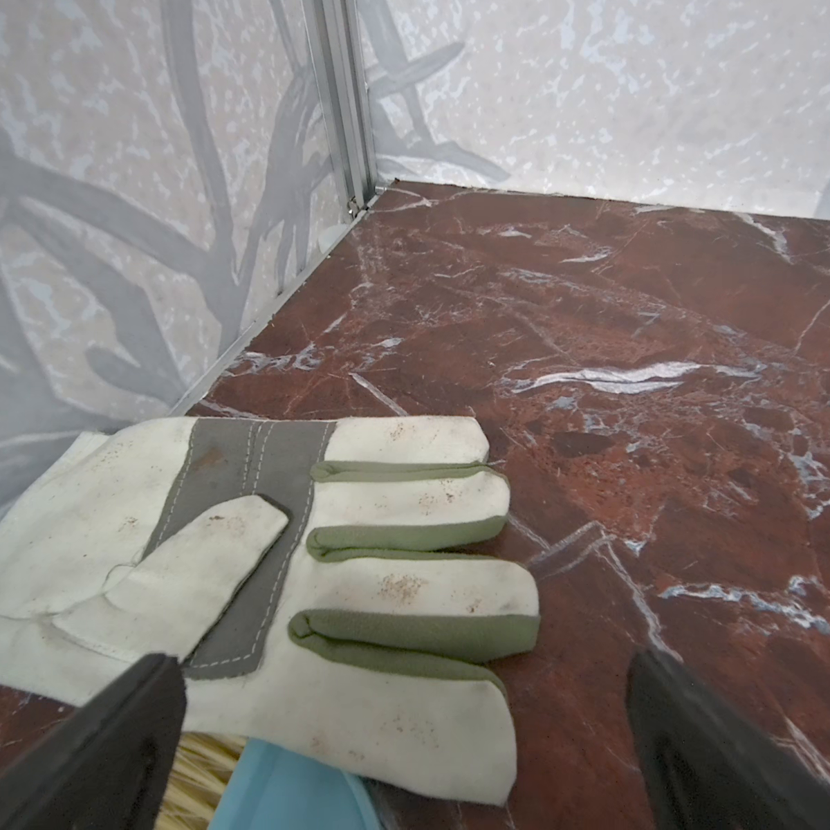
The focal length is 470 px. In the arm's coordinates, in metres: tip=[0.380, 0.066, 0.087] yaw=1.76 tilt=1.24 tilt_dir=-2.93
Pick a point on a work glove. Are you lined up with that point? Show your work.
Work glove: pixel (246, 575)
Going straight down, the gripper lands at: (424, 750)
Offset right in the picture ≈ -0.069 m
Offset up in the picture ≈ 0.056 m
Picture right, in the arm's axes = (cos(yaw), sin(yaw)) = (cos(1.76), sin(1.76)) = (-0.188, 0.982)
Picture up, in the arm's axes = (-sin(yaw), cos(yaw)) = (-0.982, -0.188)
Move = offset right × picture right + offset up × picture up = -0.069 × (-0.188, 0.982) + 0.056 × (-0.982, -0.188) = (-0.042, -0.078) m
New position = tip + move = (0.380, 0.066) + (-0.042, -0.078) = (0.338, -0.012) m
Length of the move = √((-0.042)² + (-0.078)²) = 0.089 m
Lined up (within 0.02 m)? 0.089 ≥ 0.02, so no
